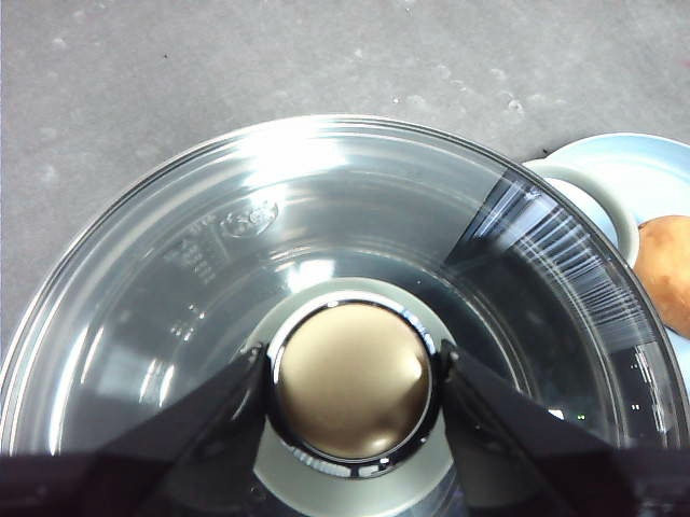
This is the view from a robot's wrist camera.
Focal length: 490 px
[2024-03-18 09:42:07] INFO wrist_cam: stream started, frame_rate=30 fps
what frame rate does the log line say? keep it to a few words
30 fps
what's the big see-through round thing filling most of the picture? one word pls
lid
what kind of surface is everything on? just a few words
a plain grey, speckled surface
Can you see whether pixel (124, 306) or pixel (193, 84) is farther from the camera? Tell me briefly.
Pixel (193, 84) is the farther one.
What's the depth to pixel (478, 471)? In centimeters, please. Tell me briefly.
The depth is 10.6 centimetres.
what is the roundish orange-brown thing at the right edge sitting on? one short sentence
it's sitting on a light blue plate.
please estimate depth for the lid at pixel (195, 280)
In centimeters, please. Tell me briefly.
21.5 centimetres from the camera.
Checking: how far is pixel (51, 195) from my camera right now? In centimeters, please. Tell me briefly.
The camera is 35.7 centimetres from pixel (51, 195).
